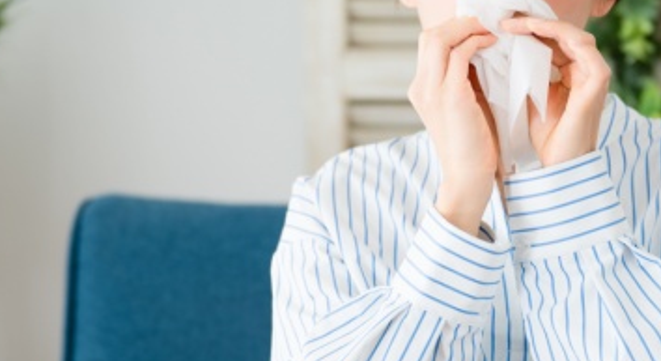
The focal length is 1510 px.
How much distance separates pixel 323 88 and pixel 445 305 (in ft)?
3.43

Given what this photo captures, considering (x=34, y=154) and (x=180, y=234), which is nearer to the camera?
(x=180, y=234)

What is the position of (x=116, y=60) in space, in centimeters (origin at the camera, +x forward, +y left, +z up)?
(235, 33, 19)

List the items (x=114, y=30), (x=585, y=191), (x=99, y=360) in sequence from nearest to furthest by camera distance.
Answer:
1. (x=585, y=191)
2. (x=99, y=360)
3. (x=114, y=30)

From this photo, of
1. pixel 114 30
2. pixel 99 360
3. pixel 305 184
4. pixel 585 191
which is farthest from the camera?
pixel 114 30

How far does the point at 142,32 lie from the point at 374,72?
0.41 meters

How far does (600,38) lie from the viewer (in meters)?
2.03

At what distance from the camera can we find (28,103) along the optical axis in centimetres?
237

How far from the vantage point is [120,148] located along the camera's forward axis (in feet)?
7.81

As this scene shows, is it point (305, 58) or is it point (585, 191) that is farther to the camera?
point (305, 58)

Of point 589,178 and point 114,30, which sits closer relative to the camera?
point 589,178

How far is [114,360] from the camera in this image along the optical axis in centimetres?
187

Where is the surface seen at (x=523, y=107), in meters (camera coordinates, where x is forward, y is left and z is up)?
(1.21, -0.15, 0.06)

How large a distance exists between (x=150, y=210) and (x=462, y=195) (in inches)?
32.0

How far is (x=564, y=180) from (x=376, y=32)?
102 cm

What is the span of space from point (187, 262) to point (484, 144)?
0.76 meters

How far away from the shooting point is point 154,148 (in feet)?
7.80

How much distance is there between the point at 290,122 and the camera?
7.71 ft

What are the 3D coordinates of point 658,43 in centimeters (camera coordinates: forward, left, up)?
(204, -44, 18)

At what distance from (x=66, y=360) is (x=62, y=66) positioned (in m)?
0.59

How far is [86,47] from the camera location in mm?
2352

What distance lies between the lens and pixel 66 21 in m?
2.34

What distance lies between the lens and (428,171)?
139cm
